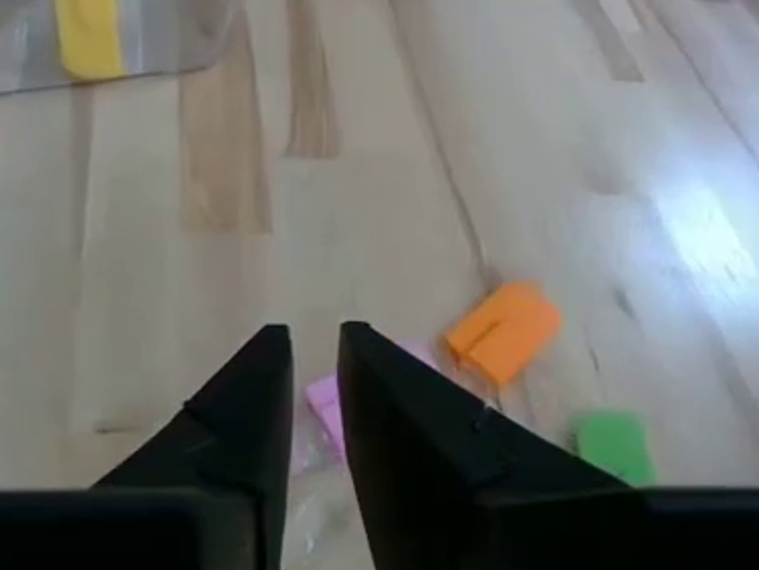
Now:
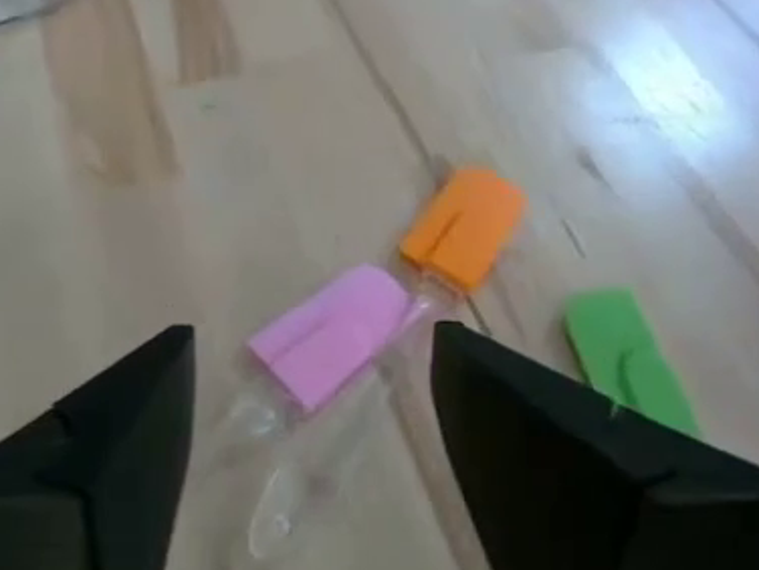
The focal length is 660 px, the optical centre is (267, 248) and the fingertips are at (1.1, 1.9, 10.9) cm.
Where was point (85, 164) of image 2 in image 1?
[195, 206]
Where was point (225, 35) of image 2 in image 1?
[330, 123]
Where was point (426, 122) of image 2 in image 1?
[488, 234]
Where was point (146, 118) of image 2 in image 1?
[252, 179]
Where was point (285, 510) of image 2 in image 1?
[311, 532]
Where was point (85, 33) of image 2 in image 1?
[214, 96]
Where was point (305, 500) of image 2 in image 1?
[327, 526]
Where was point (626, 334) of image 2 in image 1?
[627, 454]
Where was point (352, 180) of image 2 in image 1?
[414, 271]
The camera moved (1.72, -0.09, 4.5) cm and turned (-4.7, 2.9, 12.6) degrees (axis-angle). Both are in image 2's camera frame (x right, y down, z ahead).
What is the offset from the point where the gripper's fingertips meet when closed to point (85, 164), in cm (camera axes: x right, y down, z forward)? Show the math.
Same point in image 1: (195, 206)
Lens distortion: small
Corrected for the turn = (195, 206) rotated by (4.7, -2.9, -12.6) degrees = (147, 172)
Shift in x = 147 - 85 = 62 px
Pixels from centre = 147 - 267 = -120 px
Depth = (focal length * move right - pixels from centre * move ahead) / shift = (660 * 1.72 - (-120) * 4.5) / 62 = (1135.2 - (-540)) / 62 = 1675.2 / 62 = 27.0 cm
Right of the camera = (x - centre x) * depth / focal length = (85 - 267) * 27.0 / 660 = -7.4 cm
Down from the camera = (y - centre y) * depth / focal length = (164 - 248) * 27.0 / 660 = -3.4 cm
From the fingertips = (right, down, depth) - fingertips = (-7.4, -3.4, 27.0) - (1.1, 1.9, 10.9) = (-8.5, -5.3, 16.1) cm
Between the fingers? no
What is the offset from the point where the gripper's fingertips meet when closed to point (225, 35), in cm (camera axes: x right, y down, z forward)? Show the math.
Same point in image 1: (330, 123)
Lens distortion: small
Corrected for the turn = (330, 123) rotated by (4.7, -2.9, -12.6) degrees = (262, 59)
Shift in x = 262 - 225 = 37 px
Pixels from centre = 262 - 267 = -5 px
Depth = (focal length * move right - pixels from centre * move ahead) / shift = (660 * 1.72 - (-5) * 4.5) / 37 = (1135.2 - (-22.5)) / 37 = 1157.7 / 37 = 31.3 cm
Right of the camera = (x - centre x) * depth / focal length = (225 - 267) * 31.3 / 660 = -2.0 cm
Down from the camera = (y - centre y) * depth / focal length = (35 - 248) * 31.3 / 660 = -10.1 cm
From the fingertips = (right, down, depth) - fingertips = (-2.0, -10.1, 31.3) - (1.1, 1.9, 10.9) = (-3.1, -12.0, 20.4) cm
Between the fingers? no
